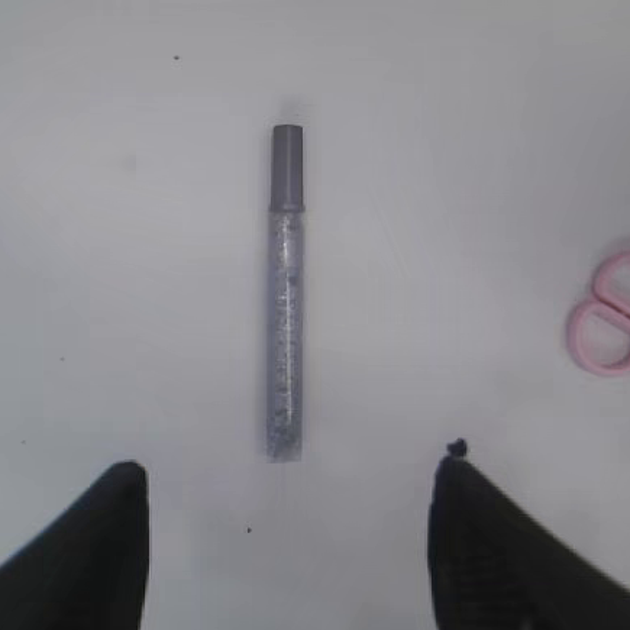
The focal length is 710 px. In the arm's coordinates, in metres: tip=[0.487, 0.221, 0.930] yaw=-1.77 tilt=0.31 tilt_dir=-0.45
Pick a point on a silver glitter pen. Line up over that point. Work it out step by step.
Silver glitter pen: at (286, 209)
Where the gripper would land: (251, 386)
Offset right in the image ≈ 0.012 m
Offset up in the image ≈ 0.069 m
Image right, in the arm's axes = (cos(yaw), sin(yaw)) = (cos(-1.77), sin(-1.77)) = (-0.198, -0.980)
Image up, in the arm's axes = (-sin(yaw), cos(yaw)) = (0.980, -0.198)
Move = offset right * image right + offset up * image up = 0.012 * (-0.198, -0.980) + 0.069 * (0.980, -0.198) = (0.065, -0.025) m
Goal = tip + move = (0.487, 0.221) + (0.065, -0.025) = (0.552, 0.196) m
Distance to move = sqrt(0.065^2 + (-0.025)^2) = 0.070 m
Lined up before moving (within 0.02 m)? 0.070 >= 0.02, so no
